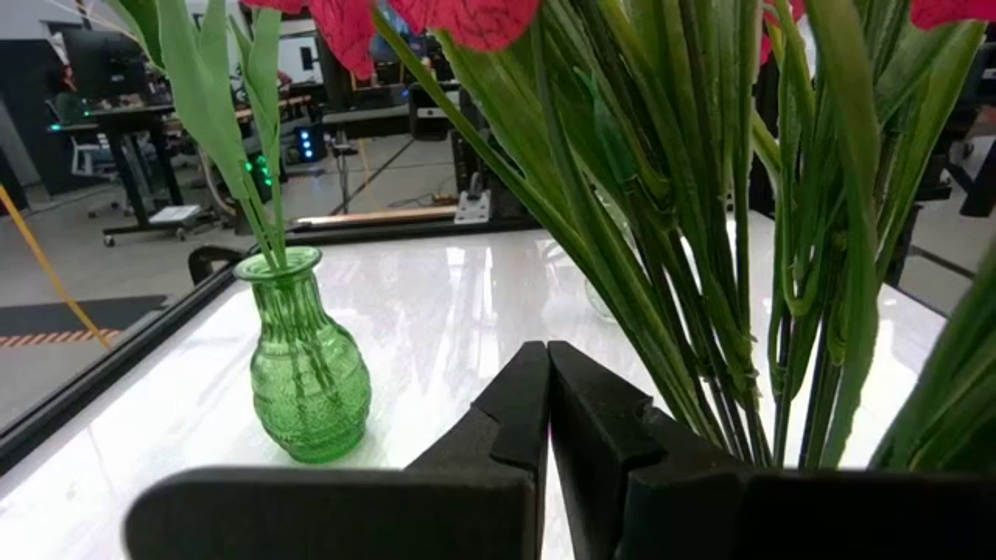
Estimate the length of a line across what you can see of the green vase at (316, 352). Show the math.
Physical span ~ 6.4 cm
Endpoints: (251, 362), (357, 347)
Apparent span = sqrt((357 - 251)**2 + (362 - 347)**2) = 107 px
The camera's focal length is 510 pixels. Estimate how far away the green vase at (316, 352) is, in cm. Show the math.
Depth = focal length * physical span / apparent span = 510 * 6.4 / 107 = 30.5 cm
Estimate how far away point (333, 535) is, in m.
0.04
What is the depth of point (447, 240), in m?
0.69
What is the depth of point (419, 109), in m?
0.58
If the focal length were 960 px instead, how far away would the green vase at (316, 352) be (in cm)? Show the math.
Depth = focal length * physical span / apparent span = 960 * 6.4 / 107 = 57.4 cm
